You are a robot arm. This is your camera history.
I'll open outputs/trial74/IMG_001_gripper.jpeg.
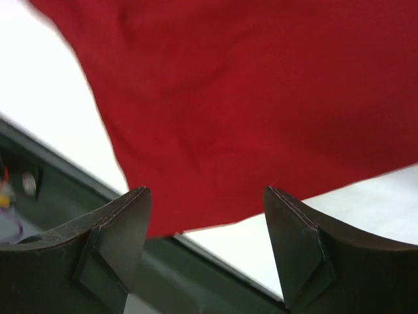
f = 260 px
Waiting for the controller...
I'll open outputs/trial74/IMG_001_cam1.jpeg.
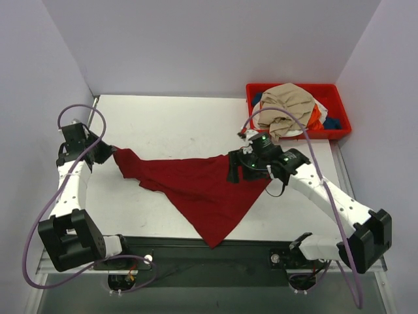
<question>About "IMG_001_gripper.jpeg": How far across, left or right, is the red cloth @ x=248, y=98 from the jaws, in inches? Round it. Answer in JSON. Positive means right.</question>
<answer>{"right_in": 2}</answer>
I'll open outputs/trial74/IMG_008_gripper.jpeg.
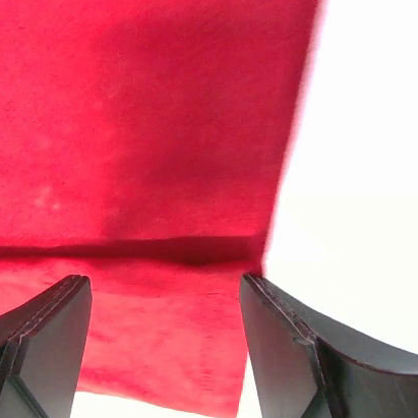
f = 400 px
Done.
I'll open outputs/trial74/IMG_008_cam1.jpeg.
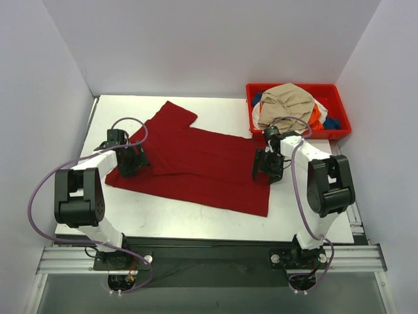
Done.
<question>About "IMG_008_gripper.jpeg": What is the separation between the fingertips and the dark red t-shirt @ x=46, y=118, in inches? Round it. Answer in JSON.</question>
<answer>{"answer_in": 3}</answer>
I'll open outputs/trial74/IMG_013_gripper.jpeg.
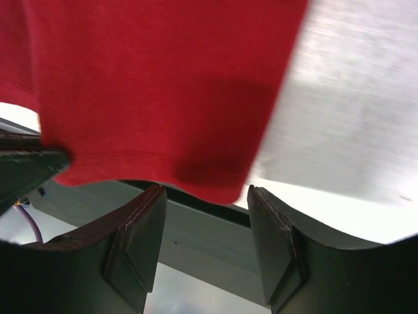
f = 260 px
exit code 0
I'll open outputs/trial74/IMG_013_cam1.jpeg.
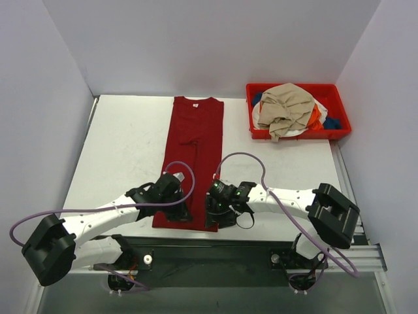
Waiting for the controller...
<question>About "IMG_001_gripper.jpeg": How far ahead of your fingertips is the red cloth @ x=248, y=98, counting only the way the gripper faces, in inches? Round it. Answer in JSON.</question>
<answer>{"answer_in": 6}</answer>
